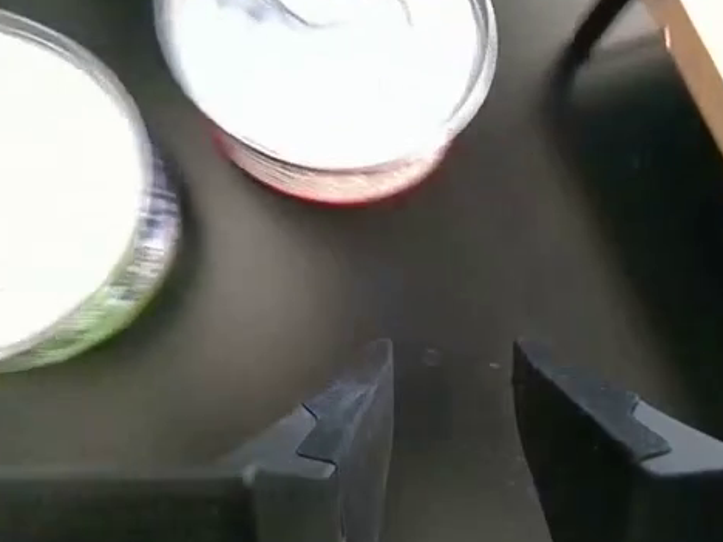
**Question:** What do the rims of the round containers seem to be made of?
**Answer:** They look like shiny metal.

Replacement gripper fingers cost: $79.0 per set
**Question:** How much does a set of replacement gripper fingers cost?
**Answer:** $79.0 per set

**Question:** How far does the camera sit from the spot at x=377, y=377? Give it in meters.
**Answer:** 0.084 m

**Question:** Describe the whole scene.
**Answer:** Two dark gripper fingers reach in from the bottom over a dark surface. Two round containers with very bright tops stand near the top and left, one with a reddish side and the other with some green on its side. Part of a light brown edge shows in the upper right corner.

